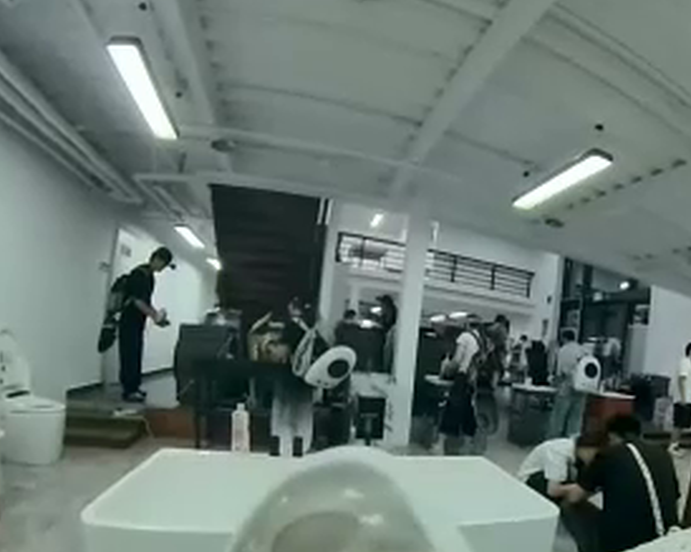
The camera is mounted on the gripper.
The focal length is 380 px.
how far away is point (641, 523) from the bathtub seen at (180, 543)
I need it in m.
1.597 metres

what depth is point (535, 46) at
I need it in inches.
77.6 inches

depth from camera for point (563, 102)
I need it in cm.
232.0 centimetres

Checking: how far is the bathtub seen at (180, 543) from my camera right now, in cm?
85.4 centimetres

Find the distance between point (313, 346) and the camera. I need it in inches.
121.2 inches

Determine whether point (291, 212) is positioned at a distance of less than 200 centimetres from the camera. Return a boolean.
False

